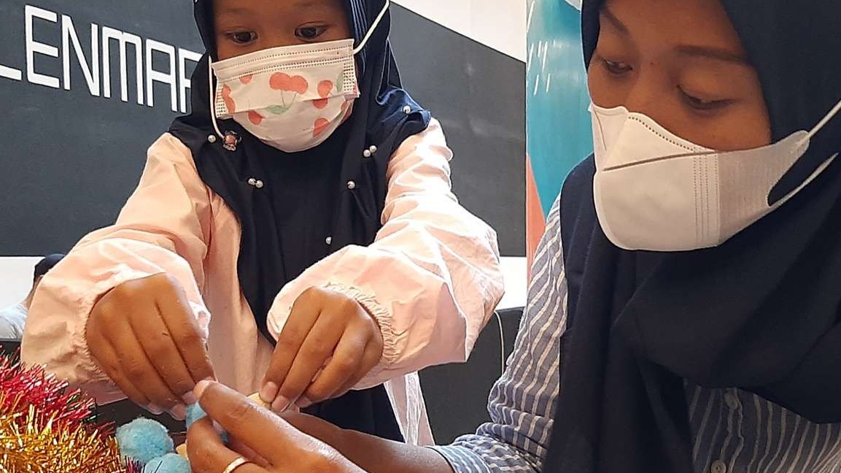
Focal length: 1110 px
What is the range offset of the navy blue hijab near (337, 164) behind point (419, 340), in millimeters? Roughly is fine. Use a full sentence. Along the optical axis, the navy blue hijab near (337, 164) is offset behind point (419, 340) by 188 millimeters.
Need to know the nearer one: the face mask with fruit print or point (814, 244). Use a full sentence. From the camera's viewpoint, the closer of the face mask with fruit print and point (814, 244) is point (814, 244).
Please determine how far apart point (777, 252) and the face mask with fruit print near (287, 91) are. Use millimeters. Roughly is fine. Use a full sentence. The distance of point (777, 252) from the face mask with fruit print near (287, 91) is about 373 millimeters.
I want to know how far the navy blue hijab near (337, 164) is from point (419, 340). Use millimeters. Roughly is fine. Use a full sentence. From the navy blue hijab near (337, 164) to point (419, 340) it is 243 millimeters.
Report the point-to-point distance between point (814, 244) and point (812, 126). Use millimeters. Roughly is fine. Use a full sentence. A straight line from point (814, 244) to point (812, 126) would be 77 millimeters long.
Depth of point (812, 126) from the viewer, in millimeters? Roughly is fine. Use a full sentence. The distance between the camera and point (812, 126) comes out to 666 millimeters.
